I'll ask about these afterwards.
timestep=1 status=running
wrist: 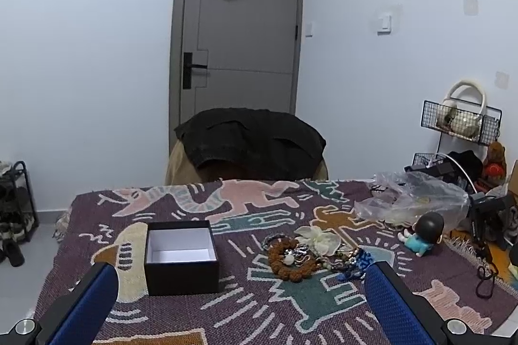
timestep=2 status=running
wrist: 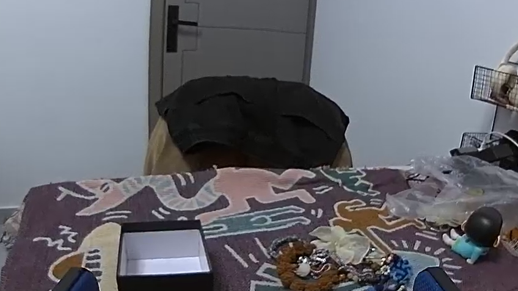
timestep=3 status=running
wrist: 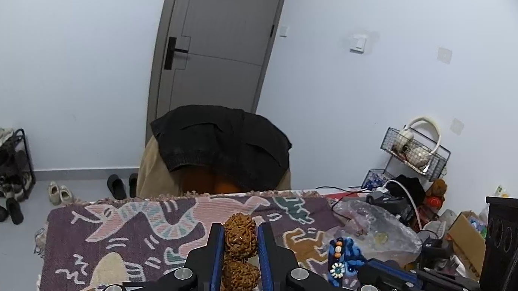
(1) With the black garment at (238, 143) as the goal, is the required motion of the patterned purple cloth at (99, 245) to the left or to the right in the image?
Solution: right
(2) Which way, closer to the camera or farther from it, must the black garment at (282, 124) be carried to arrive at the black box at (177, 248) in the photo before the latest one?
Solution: closer
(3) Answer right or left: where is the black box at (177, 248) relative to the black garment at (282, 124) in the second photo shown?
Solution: left
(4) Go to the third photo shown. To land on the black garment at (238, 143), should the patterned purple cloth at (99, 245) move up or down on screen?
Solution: up
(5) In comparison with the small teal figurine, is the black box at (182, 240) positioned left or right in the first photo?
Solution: left
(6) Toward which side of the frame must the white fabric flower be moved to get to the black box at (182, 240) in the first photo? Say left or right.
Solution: left
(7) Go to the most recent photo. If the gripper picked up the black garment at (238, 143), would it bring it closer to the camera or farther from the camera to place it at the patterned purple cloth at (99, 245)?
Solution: closer
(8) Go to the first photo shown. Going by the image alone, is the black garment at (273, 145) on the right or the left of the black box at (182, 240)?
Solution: right
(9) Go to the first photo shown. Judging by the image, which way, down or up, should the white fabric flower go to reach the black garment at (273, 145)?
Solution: up
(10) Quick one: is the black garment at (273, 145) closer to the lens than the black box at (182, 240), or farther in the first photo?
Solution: farther
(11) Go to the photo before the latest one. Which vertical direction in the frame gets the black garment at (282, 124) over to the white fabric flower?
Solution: down
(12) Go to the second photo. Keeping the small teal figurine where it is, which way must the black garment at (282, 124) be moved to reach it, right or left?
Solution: right
